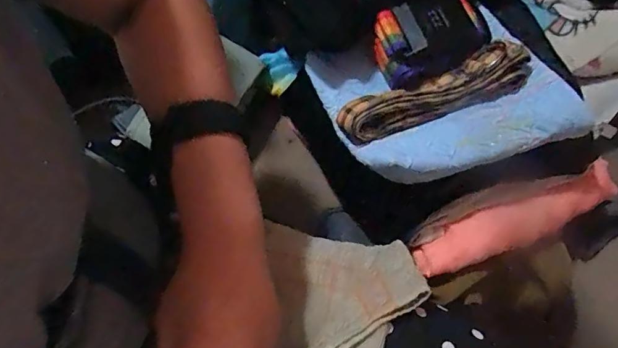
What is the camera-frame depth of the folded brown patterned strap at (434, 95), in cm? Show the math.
Edge pixels: (342, 132), (529, 53)
Physical span parallel to the image plane ≈ 18.9 cm
Span in the image = sqrt((529 - 342)^2 + (132 - 53)^2) = 203 px
Focal length ≈ 450 px
Depth = focal length * physical span / span in the image = 450 * 18.9 / 203 = 41.9 cm
